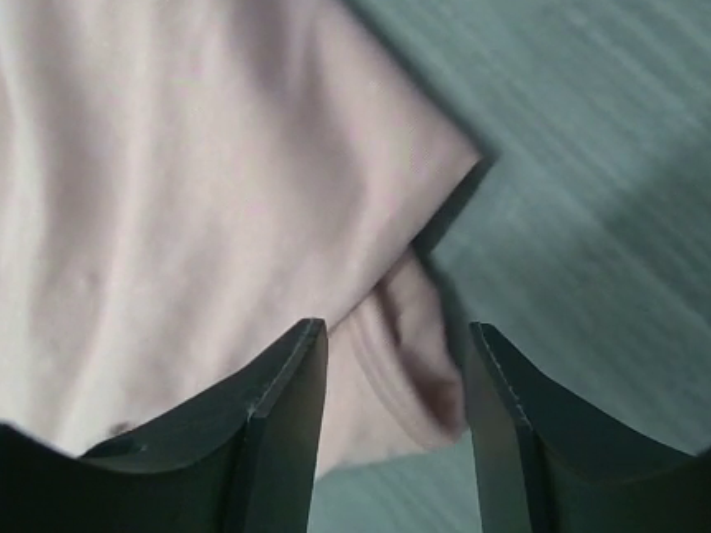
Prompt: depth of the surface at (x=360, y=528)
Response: About 21.5 centimeters

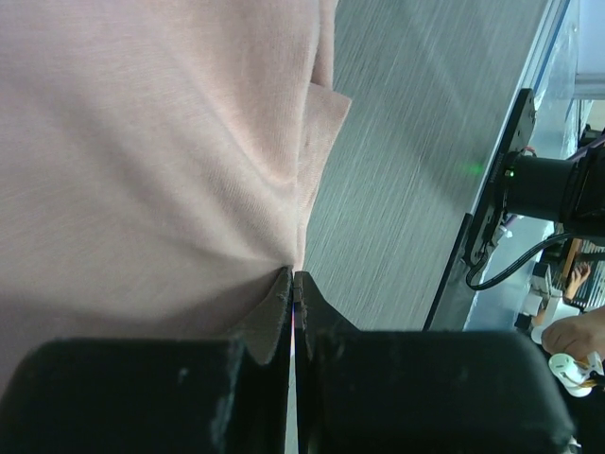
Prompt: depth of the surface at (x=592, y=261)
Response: About 248.7 centimeters

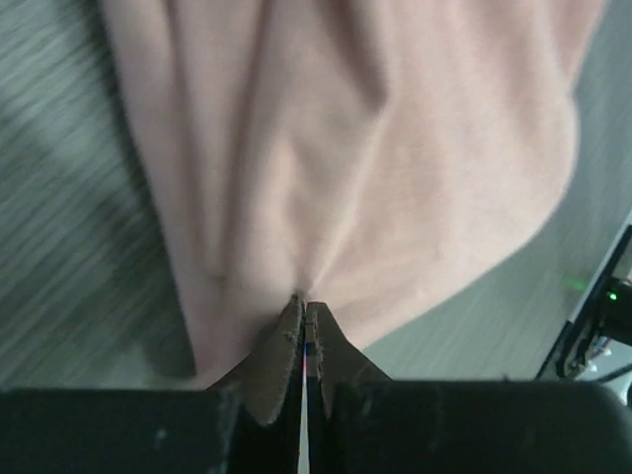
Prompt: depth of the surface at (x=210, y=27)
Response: About 11.9 centimeters

